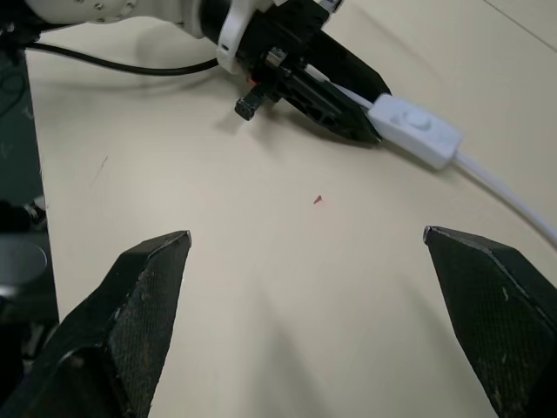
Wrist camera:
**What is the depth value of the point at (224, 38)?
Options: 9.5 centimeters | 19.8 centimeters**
19.8 centimeters

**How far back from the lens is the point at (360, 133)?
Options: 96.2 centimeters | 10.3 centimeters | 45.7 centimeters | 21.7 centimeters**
21.7 centimeters

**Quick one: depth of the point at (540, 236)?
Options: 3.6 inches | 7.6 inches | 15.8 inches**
7.6 inches

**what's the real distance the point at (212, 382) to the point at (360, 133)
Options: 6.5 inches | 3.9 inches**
6.5 inches

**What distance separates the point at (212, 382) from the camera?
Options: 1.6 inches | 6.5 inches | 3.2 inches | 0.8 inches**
6.5 inches

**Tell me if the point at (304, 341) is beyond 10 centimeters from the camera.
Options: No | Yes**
Yes

